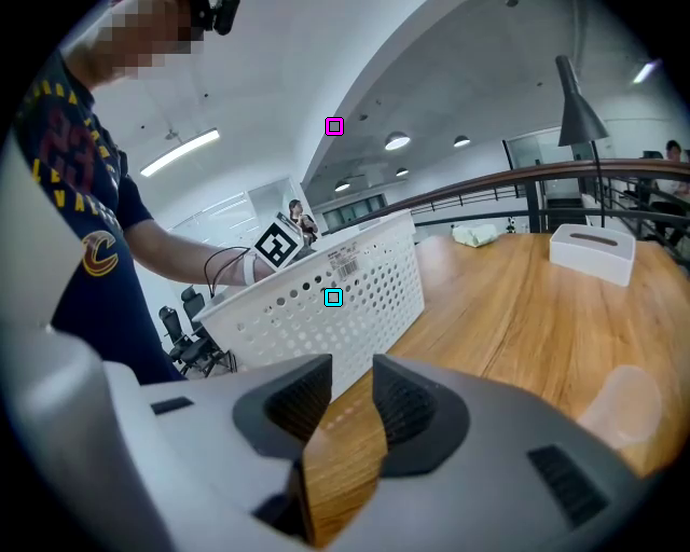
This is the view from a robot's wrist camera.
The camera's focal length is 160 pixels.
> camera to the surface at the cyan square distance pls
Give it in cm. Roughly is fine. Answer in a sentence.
The estimated depth of the surface at the cyan square from the camera is 19 cm.
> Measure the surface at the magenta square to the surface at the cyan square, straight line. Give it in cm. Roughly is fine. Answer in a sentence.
In the real scene, the surface at the magenta square and the surface at the cyan square are separated by 221 cm, point to point.
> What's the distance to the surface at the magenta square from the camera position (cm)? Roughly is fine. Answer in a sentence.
Relative to the camera, the surface at the magenta square sits at a depth of 152 cm.
